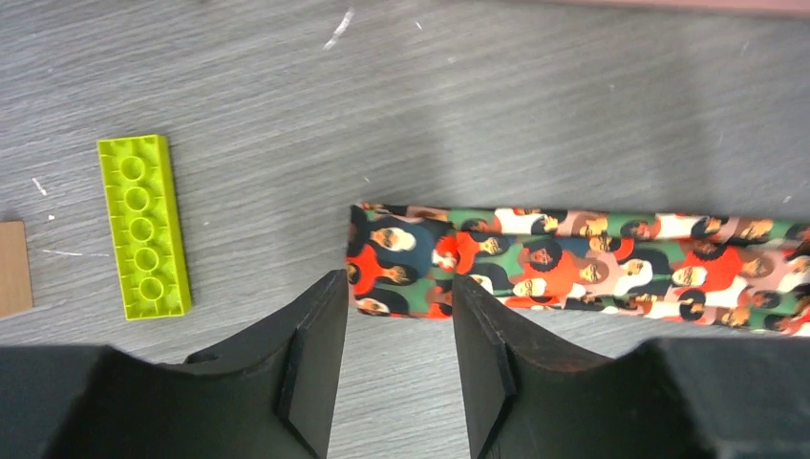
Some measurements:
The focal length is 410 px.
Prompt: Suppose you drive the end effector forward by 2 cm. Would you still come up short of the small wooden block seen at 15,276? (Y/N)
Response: Y

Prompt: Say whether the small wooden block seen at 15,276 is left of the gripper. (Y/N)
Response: Y

